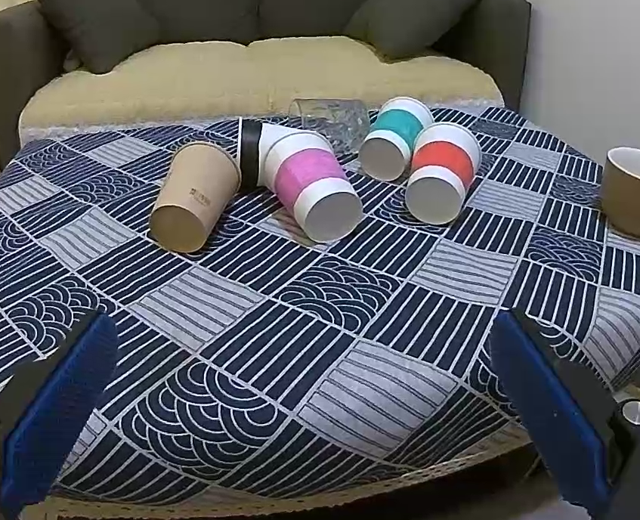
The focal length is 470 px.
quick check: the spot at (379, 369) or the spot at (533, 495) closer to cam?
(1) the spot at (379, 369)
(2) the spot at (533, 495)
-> (1) the spot at (379, 369)
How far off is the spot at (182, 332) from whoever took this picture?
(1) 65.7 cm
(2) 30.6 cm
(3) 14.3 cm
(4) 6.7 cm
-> (2) 30.6 cm
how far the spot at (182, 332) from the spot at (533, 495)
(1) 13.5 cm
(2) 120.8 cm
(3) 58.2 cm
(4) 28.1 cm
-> (3) 58.2 cm
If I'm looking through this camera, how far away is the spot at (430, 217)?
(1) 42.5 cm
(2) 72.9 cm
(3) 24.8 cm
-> (1) 42.5 cm
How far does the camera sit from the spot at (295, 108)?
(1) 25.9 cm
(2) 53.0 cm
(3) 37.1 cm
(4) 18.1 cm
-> (2) 53.0 cm
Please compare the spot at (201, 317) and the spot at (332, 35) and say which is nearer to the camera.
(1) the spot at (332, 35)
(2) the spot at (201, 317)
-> (2) the spot at (201, 317)
